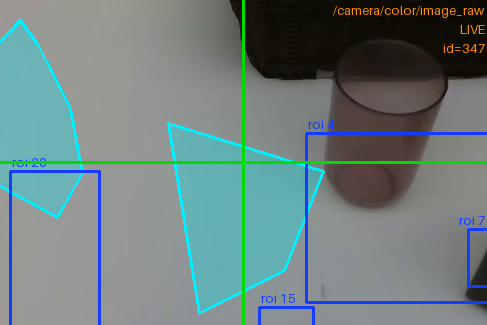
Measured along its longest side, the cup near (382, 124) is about 4 in.
